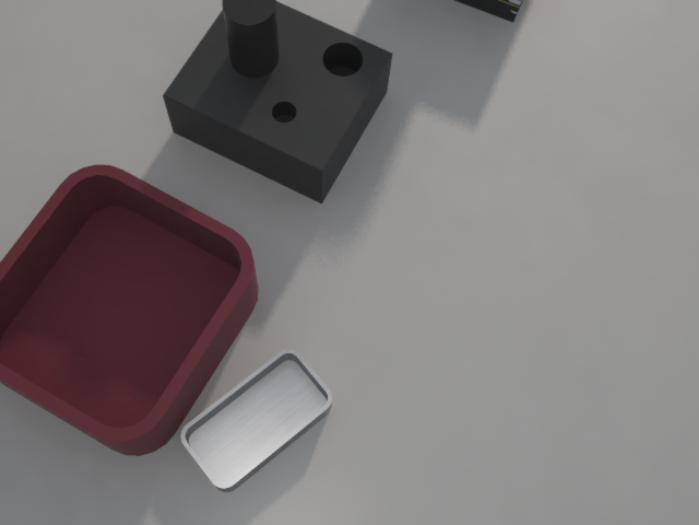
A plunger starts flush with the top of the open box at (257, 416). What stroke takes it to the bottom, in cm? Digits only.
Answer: 1.4
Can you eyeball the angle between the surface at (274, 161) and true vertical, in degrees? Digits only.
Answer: 0
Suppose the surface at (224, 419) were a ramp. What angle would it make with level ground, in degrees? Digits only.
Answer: 0
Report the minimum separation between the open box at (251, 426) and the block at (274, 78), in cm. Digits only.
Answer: 9.6
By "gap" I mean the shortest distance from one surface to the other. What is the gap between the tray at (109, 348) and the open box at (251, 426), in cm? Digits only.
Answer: 0.6
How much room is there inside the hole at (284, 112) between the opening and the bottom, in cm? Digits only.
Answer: 1.5
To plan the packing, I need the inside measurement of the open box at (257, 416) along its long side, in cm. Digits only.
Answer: 7.2
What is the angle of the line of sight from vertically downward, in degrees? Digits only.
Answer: 22
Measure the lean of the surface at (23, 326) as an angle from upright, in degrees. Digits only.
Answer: 90
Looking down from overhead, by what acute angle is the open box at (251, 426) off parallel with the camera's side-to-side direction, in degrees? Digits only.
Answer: 40
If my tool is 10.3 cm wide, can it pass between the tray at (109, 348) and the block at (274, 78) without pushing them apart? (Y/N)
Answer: N
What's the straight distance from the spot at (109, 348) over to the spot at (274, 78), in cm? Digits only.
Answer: 17.9
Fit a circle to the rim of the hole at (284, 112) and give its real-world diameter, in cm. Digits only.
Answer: 1.4
